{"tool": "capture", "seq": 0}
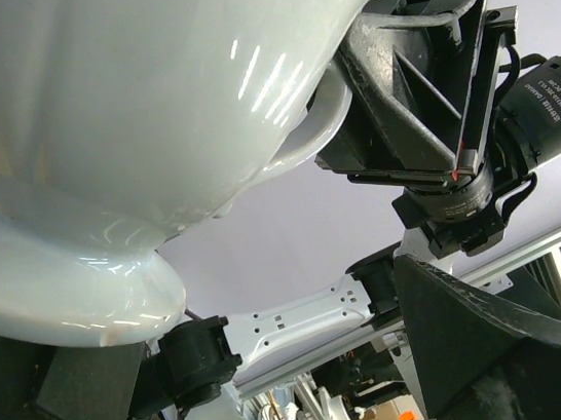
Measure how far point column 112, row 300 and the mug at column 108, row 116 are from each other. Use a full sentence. In the real scene, point column 112, row 300 and the mug at column 108, row 116 are separated by 3.4cm, point to point.
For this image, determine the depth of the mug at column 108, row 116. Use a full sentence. Looking through the camera, the mug at column 108, row 116 is about 6.2cm away.
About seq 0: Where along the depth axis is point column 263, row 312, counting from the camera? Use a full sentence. The camera sees point column 263, row 312 at a depth of 48.7cm.
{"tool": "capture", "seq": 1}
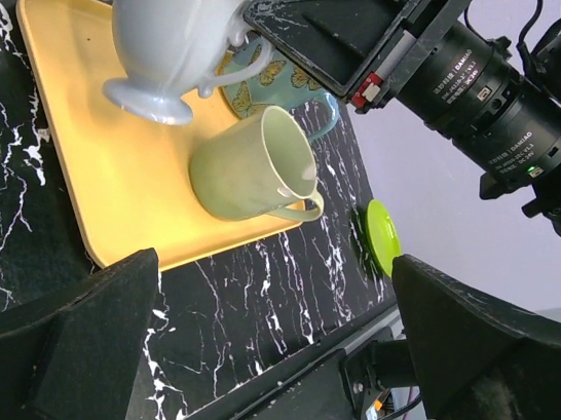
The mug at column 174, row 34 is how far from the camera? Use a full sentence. The mug at column 174, row 34 is at a depth of 23.9cm.
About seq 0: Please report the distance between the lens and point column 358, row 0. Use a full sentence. The camera sees point column 358, row 0 at a depth of 9.3cm.
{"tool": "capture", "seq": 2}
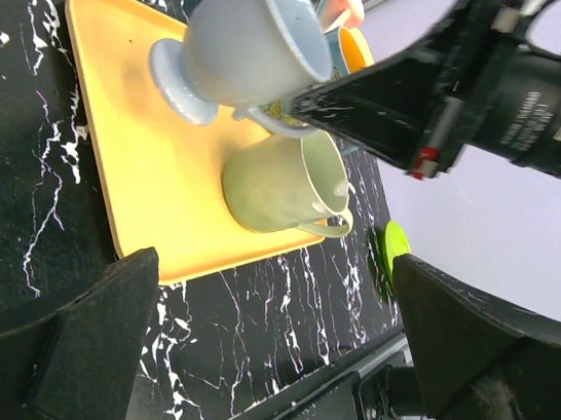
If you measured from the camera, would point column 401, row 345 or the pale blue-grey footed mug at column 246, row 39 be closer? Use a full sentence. Of point column 401, row 345 and the pale blue-grey footed mug at column 246, row 39, the one in front from the camera's view is the pale blue-grey footed mug at column 246, row 39.
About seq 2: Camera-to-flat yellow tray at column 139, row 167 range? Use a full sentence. Relative to the camera, the flat yellow tray at column 139, row 167 sits at a depth of 28.9cm.
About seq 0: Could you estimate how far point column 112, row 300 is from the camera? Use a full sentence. The estimated depth of point column 112, row 300 from the camera is 7.4cm.
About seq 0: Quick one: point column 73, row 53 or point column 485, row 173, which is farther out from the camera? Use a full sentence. Checking point column 485, row 173 against point column 73, row 53, the farther from the camera turns out to be point column 485, row 173.
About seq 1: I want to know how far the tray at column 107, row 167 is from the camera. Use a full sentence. The scene depth at the tray at column 107, row 167 is 29.5cm.
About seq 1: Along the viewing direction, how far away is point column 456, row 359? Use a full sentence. The depth of point column 456, row 359 is 9.8cm.
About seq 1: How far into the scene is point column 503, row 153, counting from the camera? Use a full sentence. The z-distance from the camera to point column 503, row 153 is 24.0cm.
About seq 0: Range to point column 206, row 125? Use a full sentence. The distance between the lens and point column 206, row 125 is 6.9cm.
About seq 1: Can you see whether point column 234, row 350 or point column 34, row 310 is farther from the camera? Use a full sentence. Between point column 234, row 350 and point column 34, row 310, the greater distance from the camera belongs to point column 234, row 350.
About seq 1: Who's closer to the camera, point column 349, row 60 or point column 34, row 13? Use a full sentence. Between point column 349, row 60 and point column 34, row 13, the lens is nearest to point column 349, row 60.
